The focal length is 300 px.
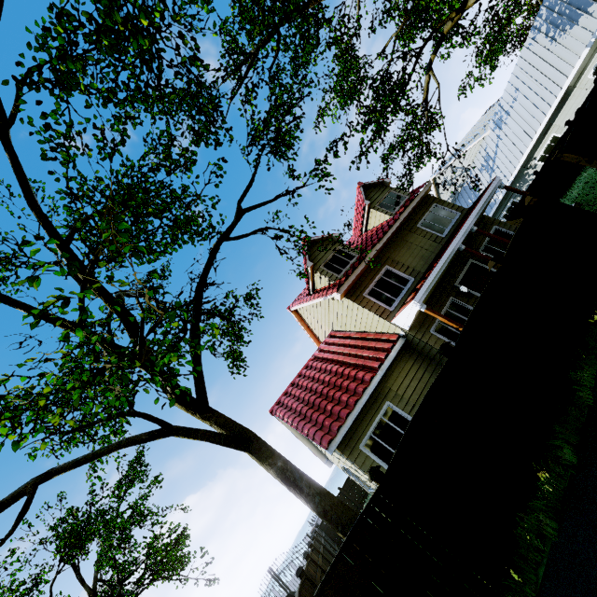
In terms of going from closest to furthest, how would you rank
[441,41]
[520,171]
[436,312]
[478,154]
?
[436,312], [441,41], [520,171], [478,154]

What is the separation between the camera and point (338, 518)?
6918 millimetres

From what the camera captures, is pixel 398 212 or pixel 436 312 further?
pixel 398 212

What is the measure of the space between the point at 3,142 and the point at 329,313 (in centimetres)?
1278

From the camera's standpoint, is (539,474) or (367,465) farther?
(367,465)

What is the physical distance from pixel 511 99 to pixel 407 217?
14.5 m

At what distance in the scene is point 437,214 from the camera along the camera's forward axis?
49.7ft

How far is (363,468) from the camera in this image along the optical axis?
10.1 meters

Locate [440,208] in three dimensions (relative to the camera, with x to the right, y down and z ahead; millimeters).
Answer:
(7327, -4637, 15375)

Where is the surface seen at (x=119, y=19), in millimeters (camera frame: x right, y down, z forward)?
(-3252, -5086, 5434)

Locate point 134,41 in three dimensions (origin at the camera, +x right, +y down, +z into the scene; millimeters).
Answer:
(-3160, -4960, 5762)

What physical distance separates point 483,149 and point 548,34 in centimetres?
757

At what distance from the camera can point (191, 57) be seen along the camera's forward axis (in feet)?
26.7

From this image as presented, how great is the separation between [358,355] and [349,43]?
1507 cm

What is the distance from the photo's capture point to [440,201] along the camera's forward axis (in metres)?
15.6

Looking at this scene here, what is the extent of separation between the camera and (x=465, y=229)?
463 inches

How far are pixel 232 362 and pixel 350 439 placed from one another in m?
5.69

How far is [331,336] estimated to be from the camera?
15953 mm

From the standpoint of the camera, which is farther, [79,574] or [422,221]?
[79,574]

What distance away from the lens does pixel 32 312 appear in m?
3.66

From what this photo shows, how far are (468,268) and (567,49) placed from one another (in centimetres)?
1434

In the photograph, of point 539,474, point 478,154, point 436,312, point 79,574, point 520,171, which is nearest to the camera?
point 539,474

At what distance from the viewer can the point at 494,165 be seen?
2297 cm
